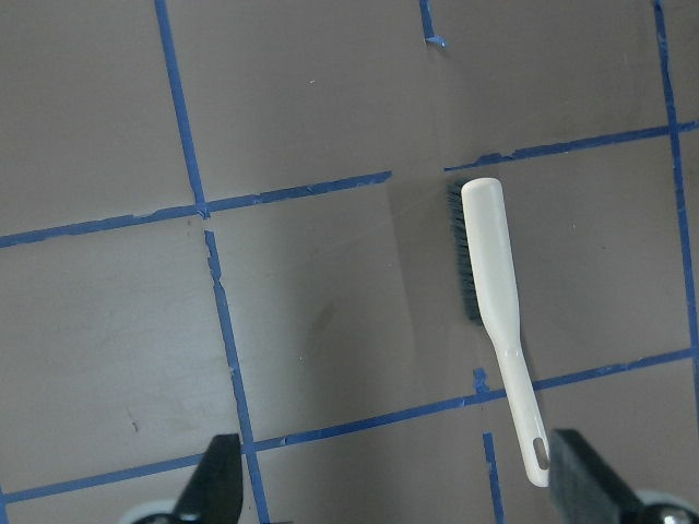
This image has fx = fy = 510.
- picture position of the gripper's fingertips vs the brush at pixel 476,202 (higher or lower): lower
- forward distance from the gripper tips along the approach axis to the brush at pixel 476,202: 30.5 centimeters
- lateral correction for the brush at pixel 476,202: right
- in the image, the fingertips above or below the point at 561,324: below
